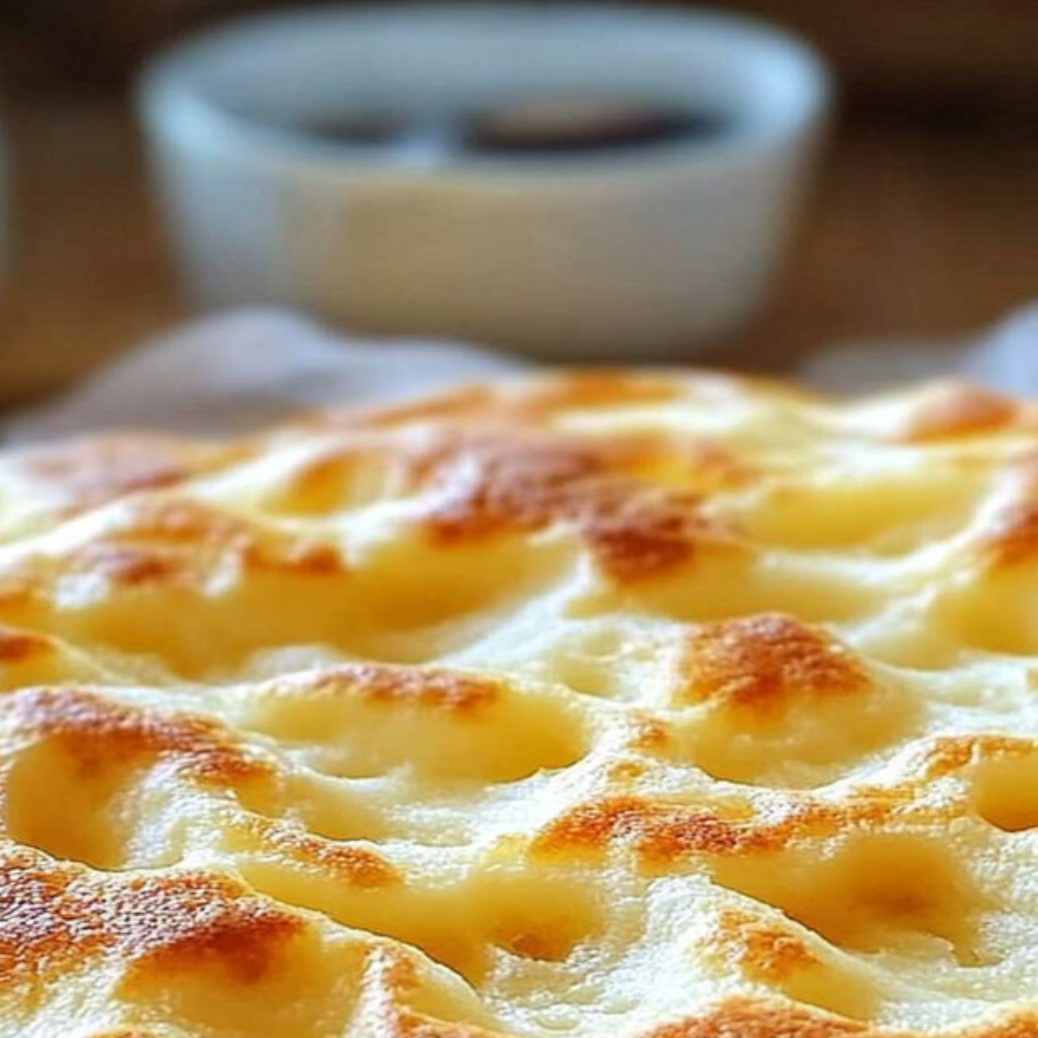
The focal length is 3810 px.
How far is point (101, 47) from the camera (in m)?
0.72
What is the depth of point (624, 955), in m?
0.38
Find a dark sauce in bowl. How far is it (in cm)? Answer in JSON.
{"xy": [522, 129], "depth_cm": 59.7}
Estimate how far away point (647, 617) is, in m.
0.42
